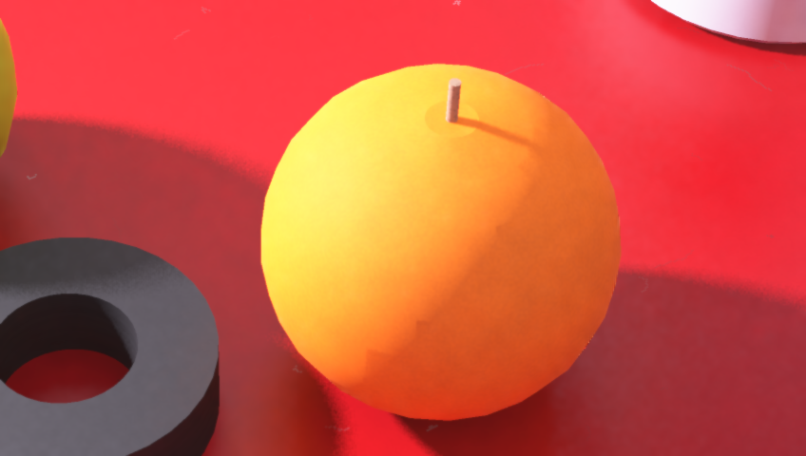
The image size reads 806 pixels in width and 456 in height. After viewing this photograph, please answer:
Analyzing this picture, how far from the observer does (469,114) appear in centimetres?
42.8

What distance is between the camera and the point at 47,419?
1.423 ft

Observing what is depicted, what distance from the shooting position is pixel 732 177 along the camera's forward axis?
52.5 centimetres

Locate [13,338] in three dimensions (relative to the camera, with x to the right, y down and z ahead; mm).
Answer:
(-87, 25, 460)

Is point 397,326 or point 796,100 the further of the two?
point 796,100

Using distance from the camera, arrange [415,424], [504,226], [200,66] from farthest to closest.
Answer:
[200,66], [415,424], [504,226]

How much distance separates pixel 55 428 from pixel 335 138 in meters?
0.09

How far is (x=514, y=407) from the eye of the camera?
467 millimetres

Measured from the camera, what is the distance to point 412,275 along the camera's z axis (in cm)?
41.4

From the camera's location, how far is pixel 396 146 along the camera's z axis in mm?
422

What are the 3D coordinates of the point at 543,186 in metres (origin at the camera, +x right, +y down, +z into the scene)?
(0.029, -0.009, 0.422)

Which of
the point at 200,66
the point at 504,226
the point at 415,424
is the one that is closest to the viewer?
the point at 504,226

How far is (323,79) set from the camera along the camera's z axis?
543 millimetres

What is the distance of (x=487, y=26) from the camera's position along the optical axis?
0.56m

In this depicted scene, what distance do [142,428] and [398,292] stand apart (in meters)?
0.06

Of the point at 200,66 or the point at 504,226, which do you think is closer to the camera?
the point at 504,226

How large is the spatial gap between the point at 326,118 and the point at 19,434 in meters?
0.09

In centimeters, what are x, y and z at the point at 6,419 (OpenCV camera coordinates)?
(-8.4, 4.0, 43.3)

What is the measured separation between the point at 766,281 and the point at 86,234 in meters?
0.17

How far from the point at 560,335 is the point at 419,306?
0.03 m

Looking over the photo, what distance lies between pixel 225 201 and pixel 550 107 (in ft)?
0.34

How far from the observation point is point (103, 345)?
0.47 metres
